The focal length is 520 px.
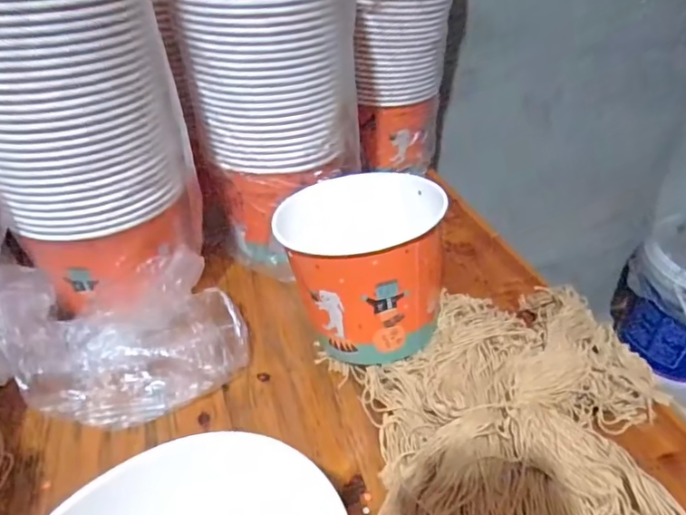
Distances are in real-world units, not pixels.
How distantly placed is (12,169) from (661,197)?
4.413 feet

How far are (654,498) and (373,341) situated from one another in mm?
246

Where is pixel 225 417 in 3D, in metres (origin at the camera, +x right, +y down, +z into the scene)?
(-0.106, 0.145, 0.477)

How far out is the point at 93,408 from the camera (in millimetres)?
476

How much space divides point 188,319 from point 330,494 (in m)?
0.296

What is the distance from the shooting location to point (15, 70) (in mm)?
412

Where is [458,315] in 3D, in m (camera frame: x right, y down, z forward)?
(0.118, 0.059, 0.526)

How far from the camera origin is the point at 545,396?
413mm

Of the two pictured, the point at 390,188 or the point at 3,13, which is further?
the point at 390,188

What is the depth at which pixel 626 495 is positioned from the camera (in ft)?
1.142

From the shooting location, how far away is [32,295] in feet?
1.631

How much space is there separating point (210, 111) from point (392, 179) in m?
0.205

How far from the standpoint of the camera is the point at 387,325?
18.44 inches

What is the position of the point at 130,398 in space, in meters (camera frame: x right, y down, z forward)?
(-0.192, 0.128, 0.484)

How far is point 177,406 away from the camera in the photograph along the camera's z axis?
48.5 centimetres

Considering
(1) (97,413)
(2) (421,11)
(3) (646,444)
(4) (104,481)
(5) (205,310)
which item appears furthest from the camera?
(2) (421,11)

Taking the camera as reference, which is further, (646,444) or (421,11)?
(421,11)

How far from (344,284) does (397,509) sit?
17.9 cm

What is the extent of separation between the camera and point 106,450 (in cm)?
45.6

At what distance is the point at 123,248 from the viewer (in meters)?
0.511

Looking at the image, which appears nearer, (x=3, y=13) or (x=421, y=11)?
(x=3, y=13)

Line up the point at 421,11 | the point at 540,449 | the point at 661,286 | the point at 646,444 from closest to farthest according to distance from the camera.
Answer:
the point at 540,449 < the point at 646,444 < the point at 421,11 < the point at 661,286

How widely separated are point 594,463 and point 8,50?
0.529 metres
